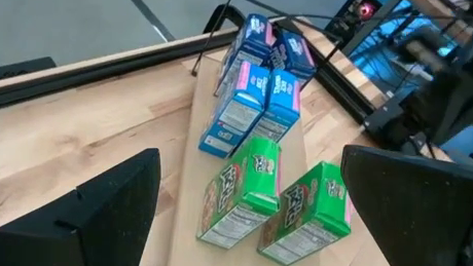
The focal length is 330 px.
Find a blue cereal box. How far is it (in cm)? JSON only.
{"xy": [241, 103], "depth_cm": 39.2}
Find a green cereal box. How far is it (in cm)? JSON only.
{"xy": [241, 198], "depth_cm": 31.4}
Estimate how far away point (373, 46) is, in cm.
286.2
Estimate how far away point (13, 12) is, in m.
1.596
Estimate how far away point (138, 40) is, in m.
1.854
